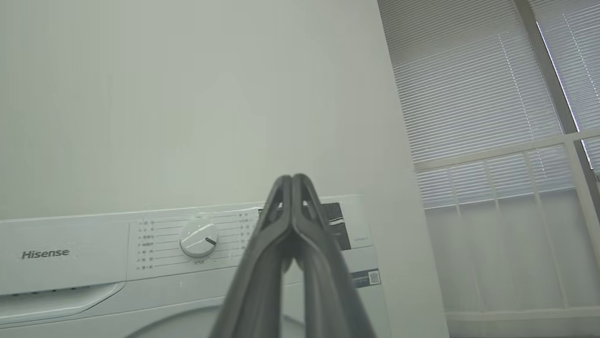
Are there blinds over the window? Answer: Yes, the window on the right has slatted blinds.
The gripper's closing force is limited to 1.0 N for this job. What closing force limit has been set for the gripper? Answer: The closing force limit is 1.0 N.
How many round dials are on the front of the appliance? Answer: One dial.
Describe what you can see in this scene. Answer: A white Hisense appliance that looks like a washing machine stands against a plain pale wall, with a dial and printed labels along its top edge. Grey gripper fingers reach up in front of it with their tips together. On the right is a window with blinds and a pale railing or frame.
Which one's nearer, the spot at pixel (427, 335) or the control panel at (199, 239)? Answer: The control panel at (199, 239).
